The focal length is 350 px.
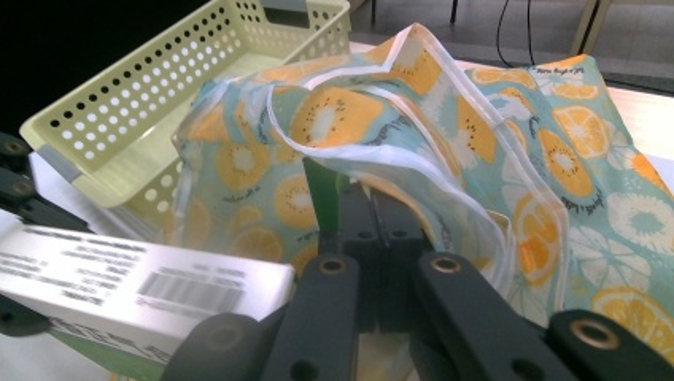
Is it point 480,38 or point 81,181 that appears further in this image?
point 480,38

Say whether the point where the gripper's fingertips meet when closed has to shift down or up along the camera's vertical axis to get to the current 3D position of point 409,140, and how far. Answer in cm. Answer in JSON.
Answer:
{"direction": "up", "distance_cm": 2.4}

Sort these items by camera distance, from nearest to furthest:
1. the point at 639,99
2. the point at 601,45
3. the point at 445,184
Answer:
the point at 445,184, the point at 639,99, the point at 601,45

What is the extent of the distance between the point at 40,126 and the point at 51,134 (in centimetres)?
1.2

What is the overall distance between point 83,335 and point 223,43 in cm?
42.7

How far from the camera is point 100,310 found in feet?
0.363

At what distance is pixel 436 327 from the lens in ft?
0.208

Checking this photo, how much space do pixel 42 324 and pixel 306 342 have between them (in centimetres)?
14.1

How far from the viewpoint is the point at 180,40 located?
1.407ft

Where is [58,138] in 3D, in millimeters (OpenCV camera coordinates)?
(-289, -53, 356)

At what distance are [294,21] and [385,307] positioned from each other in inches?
16.08

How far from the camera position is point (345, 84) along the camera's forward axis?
158mm

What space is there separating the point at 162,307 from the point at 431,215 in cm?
9.1

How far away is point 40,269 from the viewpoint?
12.8 centimetres

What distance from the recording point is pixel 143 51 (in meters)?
0.396

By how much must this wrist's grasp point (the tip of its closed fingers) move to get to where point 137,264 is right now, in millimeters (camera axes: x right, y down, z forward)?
(-79, 20, 10)

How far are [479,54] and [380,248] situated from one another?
1610mm

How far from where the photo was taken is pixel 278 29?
0.432 m

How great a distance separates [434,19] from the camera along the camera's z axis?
170.7 cm

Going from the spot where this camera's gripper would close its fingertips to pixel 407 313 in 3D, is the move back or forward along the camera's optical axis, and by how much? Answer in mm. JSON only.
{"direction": "back", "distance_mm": 30}

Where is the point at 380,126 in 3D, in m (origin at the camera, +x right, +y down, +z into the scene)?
(0.016, -0.024, 0.127)

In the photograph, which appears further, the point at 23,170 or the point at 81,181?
the point at 81,181

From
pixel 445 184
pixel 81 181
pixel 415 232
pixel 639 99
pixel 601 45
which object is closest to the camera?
pixel 415 232

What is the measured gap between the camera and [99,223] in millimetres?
350

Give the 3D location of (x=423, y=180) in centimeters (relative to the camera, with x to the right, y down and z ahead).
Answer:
(2.8, -0.3, 11.0)

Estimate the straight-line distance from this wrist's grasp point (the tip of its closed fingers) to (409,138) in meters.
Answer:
0.033

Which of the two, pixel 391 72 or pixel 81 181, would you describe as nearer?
pixel 391 72
